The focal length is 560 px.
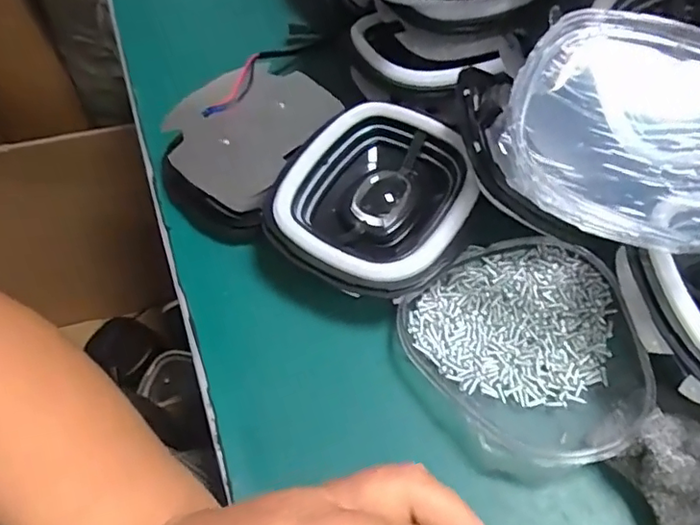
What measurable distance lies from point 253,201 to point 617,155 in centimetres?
23.8

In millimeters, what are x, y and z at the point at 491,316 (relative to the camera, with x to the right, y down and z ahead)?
(90, 34, 347)

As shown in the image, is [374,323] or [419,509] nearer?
[419,509]

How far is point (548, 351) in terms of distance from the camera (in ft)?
1.09

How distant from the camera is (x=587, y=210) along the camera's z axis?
28.2 cm

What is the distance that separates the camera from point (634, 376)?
1.056 feet

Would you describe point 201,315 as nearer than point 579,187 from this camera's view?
No

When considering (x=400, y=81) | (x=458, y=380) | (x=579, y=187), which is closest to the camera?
(x=579, y=187)

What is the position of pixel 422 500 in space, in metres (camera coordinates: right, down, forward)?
(0.028, 0.091, 0.213)

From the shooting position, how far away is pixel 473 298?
0.35m

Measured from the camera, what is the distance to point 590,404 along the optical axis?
12.38 inches

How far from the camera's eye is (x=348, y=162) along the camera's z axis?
38.8cm

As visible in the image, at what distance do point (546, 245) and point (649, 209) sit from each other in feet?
0.28

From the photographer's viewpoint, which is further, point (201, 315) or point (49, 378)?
point (201, 315)

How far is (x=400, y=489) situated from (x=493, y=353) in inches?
5.65

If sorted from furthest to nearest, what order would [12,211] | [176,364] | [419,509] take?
[176,364], [12,211], [419,509]

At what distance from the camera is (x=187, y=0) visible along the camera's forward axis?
71.1 cm

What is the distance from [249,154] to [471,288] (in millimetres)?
200

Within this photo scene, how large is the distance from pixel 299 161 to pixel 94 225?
0.75m

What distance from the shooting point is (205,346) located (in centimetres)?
38.1

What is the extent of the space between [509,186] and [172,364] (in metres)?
0.97

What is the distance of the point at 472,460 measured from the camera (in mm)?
312

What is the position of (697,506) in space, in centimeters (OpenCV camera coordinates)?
(17.2, 12.1, 26.7)
